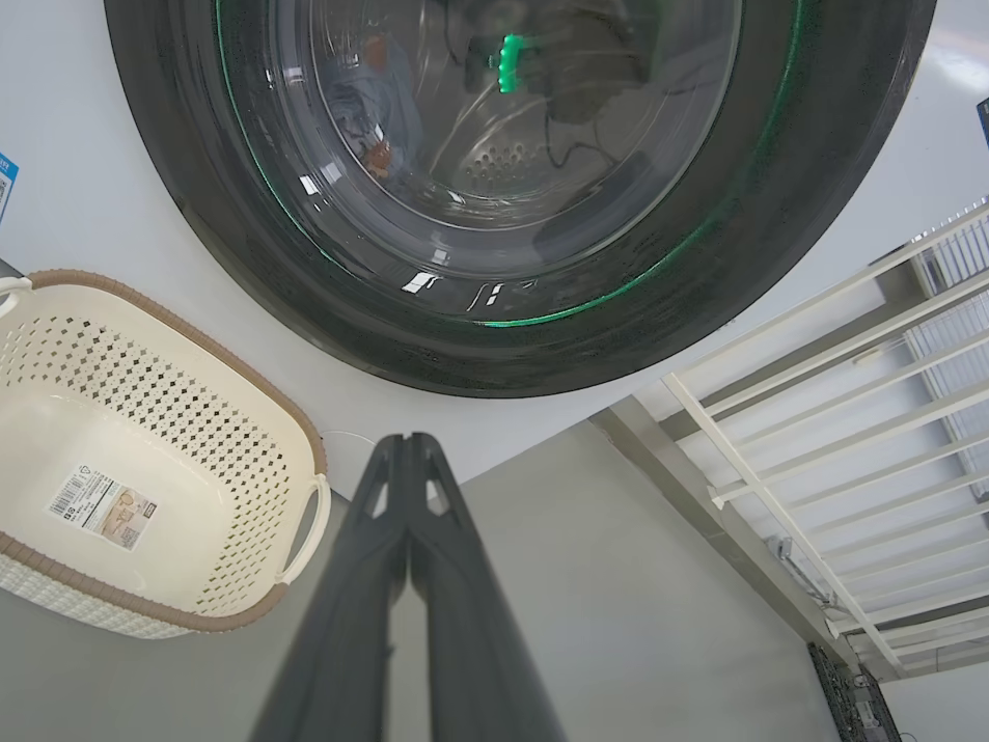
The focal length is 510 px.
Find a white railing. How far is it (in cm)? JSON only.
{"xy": [938, 408], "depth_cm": 126.0}
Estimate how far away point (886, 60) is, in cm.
24.5
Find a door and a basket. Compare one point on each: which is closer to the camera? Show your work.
Door: at (693, 257), depth ≈ 33.1 cm
Basket: at (174, 329), depth ≈ 43.9 cm
Compare the depths: 33.1 < 43.9
Closer to the camera: door
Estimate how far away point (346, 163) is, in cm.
38.2
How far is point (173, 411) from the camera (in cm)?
48.7
